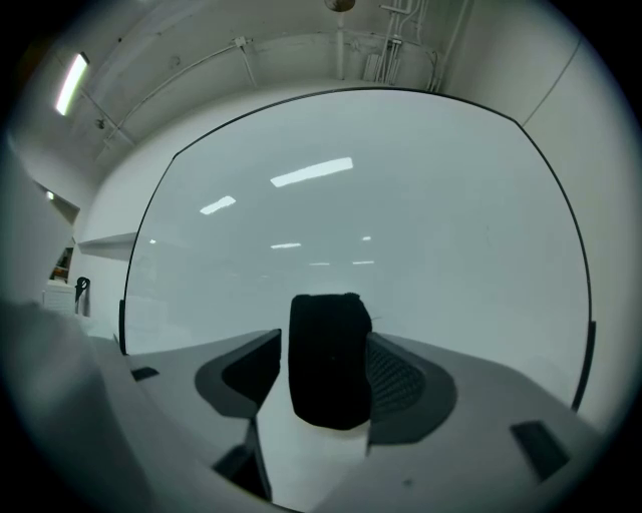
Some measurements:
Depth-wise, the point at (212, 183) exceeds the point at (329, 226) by 2.9 inches.
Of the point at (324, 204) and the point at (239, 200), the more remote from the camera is the point at (239, 200).
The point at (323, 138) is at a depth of 8.1 inches.
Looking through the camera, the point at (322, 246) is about 6.2 inches away.
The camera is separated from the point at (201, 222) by 8.3 inches.
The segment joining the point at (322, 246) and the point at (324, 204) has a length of 2.0 inches.
